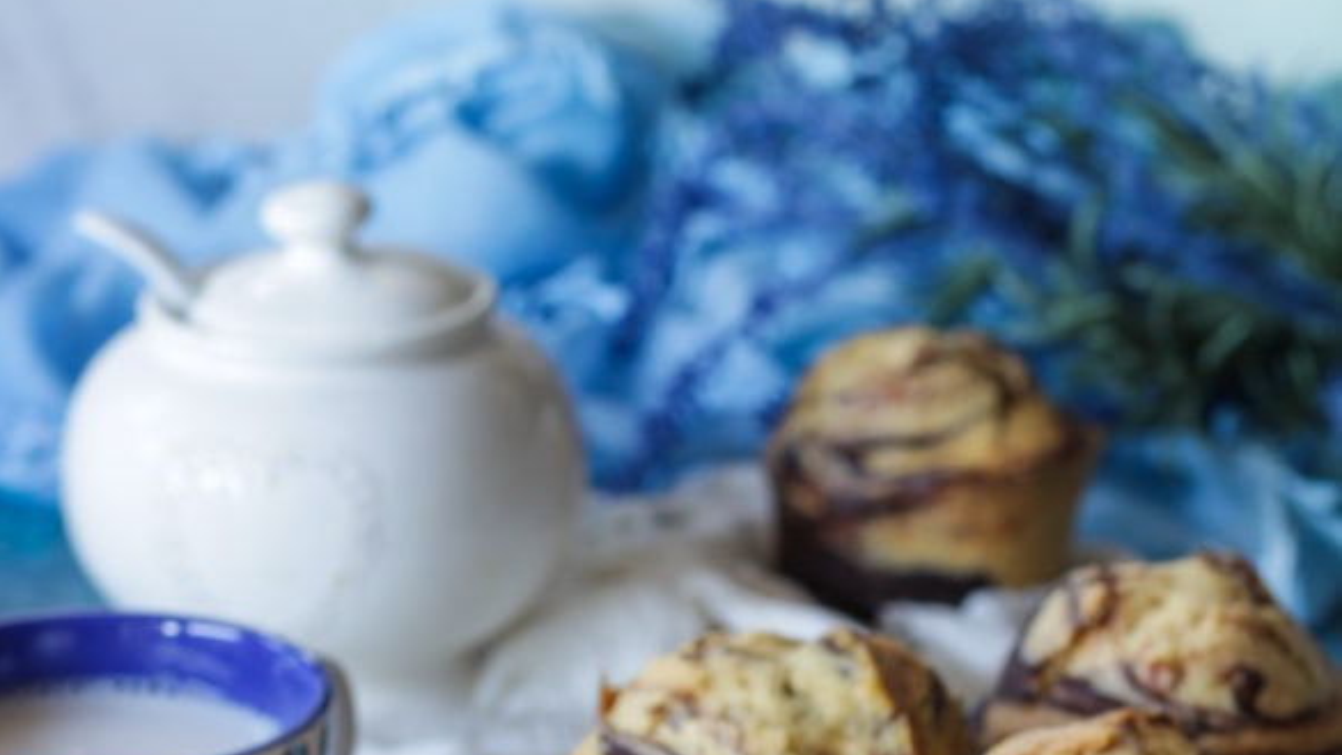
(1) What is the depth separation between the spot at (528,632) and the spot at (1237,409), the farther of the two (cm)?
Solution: 15.1
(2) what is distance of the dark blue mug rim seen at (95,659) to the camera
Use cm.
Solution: 73.7
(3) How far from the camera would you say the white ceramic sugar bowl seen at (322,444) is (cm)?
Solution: 82.9
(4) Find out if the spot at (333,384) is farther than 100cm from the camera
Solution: no
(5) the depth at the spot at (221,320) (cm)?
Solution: 83.7
